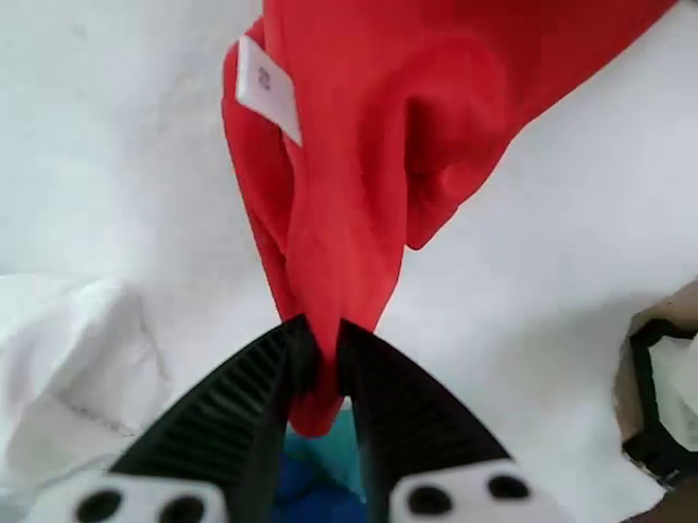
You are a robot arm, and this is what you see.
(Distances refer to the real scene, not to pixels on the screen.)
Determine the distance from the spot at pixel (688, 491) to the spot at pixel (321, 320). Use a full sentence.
As the crow flies, the spot at pixel (688, 491) to the spot at pixel (321, 320) is 257 mm.
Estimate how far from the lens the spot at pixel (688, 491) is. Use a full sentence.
From the viewpoint of this photo, the spot at pixel (688, 491) is 265 mm away.
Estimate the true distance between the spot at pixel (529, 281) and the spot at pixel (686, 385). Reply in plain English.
Straight-line distance, the spot at pixel (529, 281) to the spot at pixel (686, 385): 78 mm.
